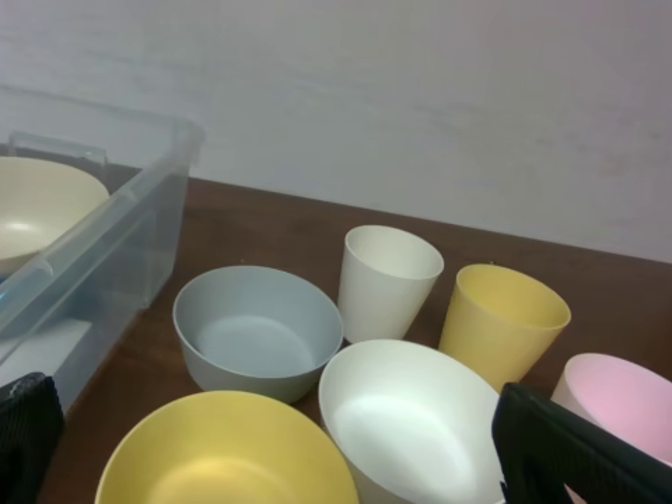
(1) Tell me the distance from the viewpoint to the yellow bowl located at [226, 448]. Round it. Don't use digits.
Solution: twenty-six centimetres
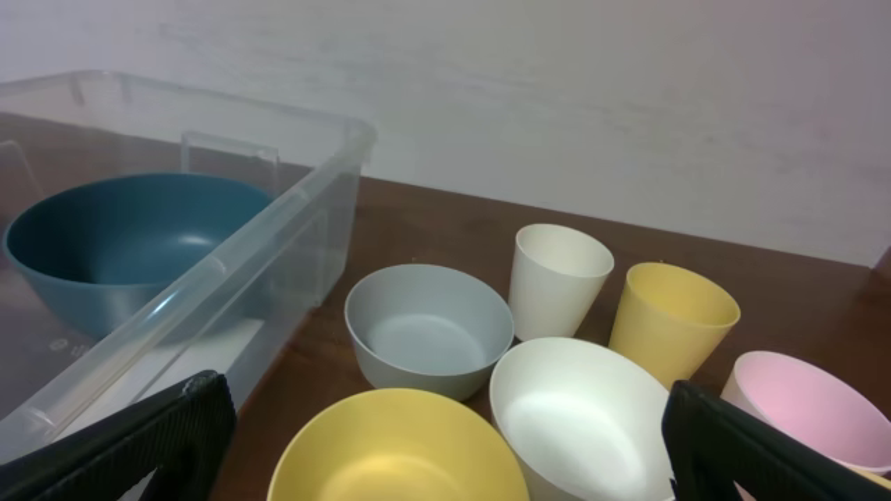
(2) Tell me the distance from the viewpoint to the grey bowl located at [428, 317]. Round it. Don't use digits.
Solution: thirty-eight centimetres
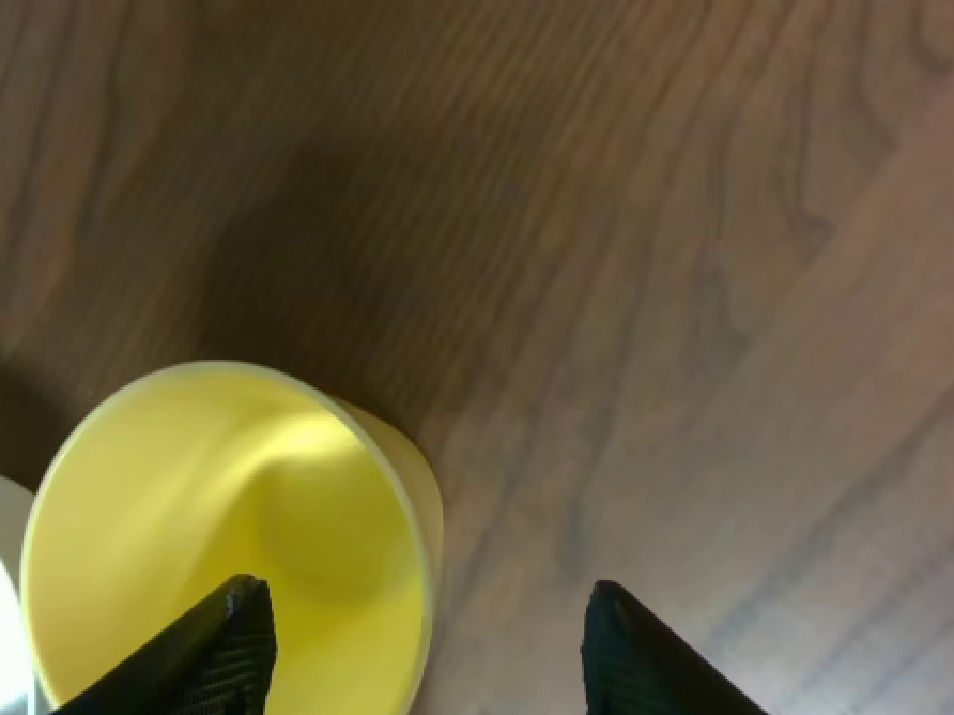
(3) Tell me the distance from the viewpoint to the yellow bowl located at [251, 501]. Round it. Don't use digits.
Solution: nineteen centimetres
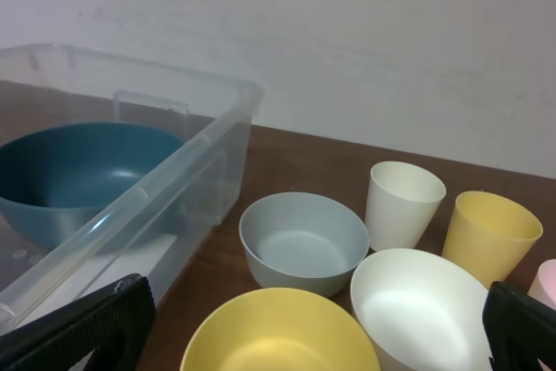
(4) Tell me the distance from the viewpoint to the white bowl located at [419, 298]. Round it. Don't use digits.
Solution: thirty-two centimetres
